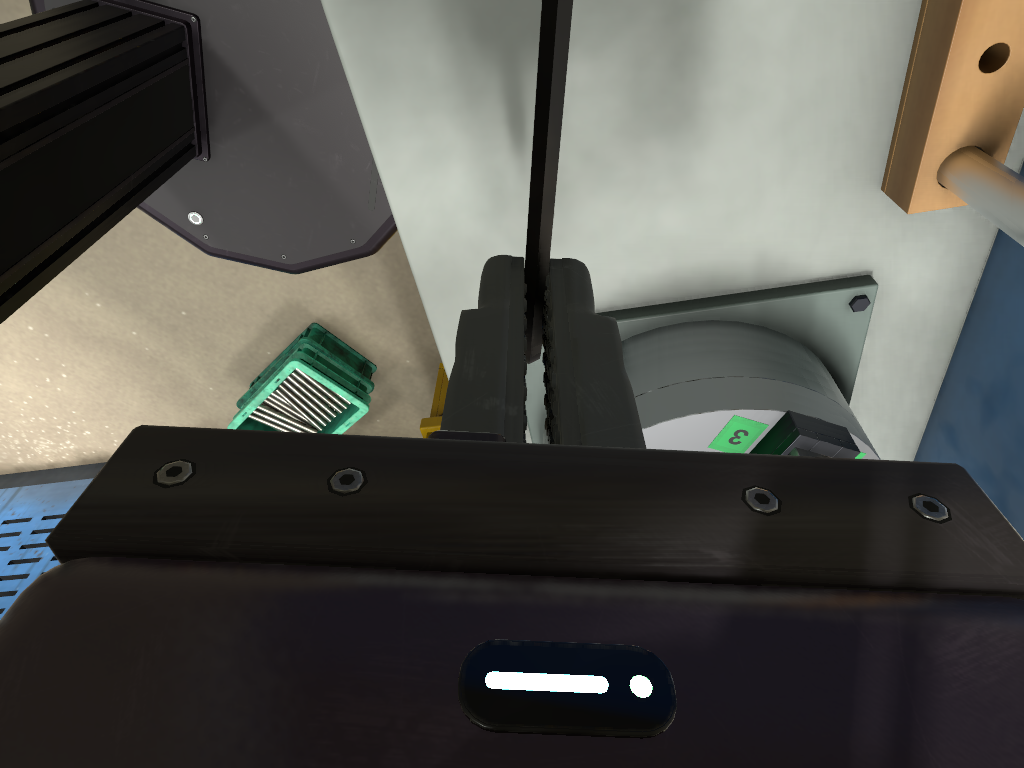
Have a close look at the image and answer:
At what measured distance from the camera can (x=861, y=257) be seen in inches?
10.68

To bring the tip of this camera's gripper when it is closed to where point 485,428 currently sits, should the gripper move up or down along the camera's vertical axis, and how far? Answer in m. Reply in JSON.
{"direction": "down", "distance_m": 0.033}

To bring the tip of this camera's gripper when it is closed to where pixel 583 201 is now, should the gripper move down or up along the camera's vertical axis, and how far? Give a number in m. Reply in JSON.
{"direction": "up", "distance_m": 0.053}

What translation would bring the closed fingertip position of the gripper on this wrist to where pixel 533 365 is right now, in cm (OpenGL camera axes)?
(0.5, -1.6, -14.2)

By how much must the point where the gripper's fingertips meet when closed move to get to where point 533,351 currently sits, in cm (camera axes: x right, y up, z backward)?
(0.0, -1.6, -0.3)

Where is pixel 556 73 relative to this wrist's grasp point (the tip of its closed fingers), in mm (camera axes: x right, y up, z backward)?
(3, 38, 39)

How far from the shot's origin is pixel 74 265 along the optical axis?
1.249 metres

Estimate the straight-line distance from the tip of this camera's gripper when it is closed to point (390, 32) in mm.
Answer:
127

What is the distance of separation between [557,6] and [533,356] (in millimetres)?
83

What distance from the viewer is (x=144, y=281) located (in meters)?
1.271

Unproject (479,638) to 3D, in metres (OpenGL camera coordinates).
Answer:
(-0.003, -0.024, -0.056)

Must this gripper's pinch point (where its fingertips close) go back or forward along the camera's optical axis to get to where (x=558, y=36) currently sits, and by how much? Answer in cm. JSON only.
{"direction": "back", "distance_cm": 4.3}

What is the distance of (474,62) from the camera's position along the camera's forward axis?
223 millimetres

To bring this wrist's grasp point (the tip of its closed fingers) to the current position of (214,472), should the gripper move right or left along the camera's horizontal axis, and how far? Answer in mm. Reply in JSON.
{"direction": "left", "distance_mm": 42}

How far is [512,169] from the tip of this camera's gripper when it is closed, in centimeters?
10.8

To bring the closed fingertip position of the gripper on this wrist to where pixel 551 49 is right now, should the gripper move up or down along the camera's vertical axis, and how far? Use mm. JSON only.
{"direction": "up", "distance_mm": 42}

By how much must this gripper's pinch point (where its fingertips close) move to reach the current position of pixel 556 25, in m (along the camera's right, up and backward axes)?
(0.003, 0.045, 0.045)

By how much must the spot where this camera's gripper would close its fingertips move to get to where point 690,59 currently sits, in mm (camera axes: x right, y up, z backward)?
(60, 95, -59)
